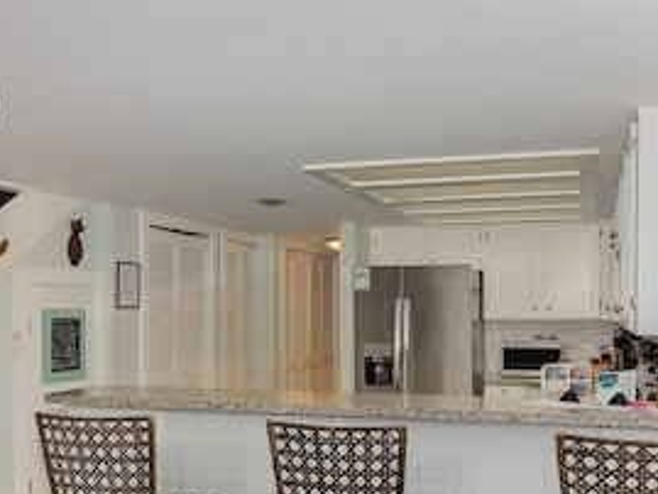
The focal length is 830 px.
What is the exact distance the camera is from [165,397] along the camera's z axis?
330cm

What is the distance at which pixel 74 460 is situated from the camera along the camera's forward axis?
2.88 m

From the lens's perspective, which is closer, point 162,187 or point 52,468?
point 52,468

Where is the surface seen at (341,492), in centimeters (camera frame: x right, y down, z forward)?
(4, 80, 264)

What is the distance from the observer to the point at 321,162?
12.8ft

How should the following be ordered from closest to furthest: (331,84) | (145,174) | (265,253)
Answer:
(331,84), (145,174), (265,253)

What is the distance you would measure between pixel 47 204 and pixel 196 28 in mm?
3058

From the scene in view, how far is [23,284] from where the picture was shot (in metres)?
4.71

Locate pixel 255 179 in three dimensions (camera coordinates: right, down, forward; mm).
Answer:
(-388, -352, 4416)

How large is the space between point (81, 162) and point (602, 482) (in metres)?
2.74

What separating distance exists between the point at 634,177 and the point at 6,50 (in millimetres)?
2125

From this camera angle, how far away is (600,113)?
297 centimetres

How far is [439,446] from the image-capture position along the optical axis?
2.96 m

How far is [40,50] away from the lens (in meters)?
2.30

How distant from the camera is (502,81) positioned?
257 cm

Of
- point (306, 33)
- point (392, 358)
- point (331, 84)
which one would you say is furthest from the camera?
point (392, 358)

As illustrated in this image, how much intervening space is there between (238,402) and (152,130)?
1.11 meters

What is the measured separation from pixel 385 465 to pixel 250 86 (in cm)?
128

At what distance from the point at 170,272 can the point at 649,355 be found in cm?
342

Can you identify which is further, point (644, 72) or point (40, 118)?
point (40, 118)

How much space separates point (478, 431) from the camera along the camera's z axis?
2.92m

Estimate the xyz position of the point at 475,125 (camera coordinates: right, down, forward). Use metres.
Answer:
(0.56, -0.46, 3.16)

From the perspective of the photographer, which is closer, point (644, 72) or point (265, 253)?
point (644, 72)
